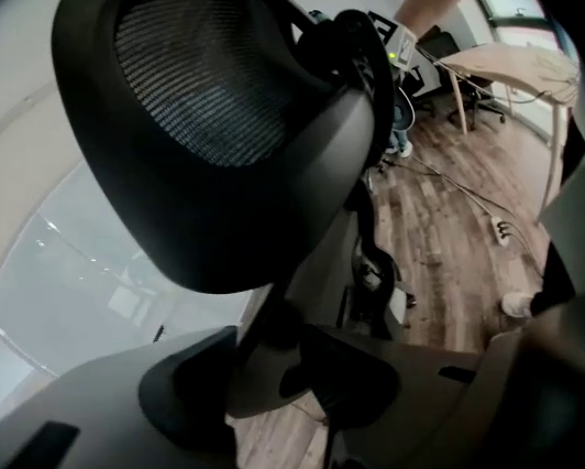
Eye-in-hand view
I'd like the distance from the camera to the spot at (295, 156).
Answer: 14.9 centimetres.
Which sits in front relative to the camera, the spot at (331, 159) or the spot at (196, 230)?
Answer: The spot at (196, 230).
Give the depth of the spot at (187, 260) relative to the camera.
Answer: 13.1 centimetres.
What's the z-distance of the spot at (125, 203) from the camera?
Answer: 12.3 centimetres.
The spot at (157, 315) farther than the spot at (339, 134) by?
Answer: 93.4 centimetres.
I'm wondering how far the spot at (187, 260) is from the spot at (157, 315).
Answer: 162.9 centimetres.
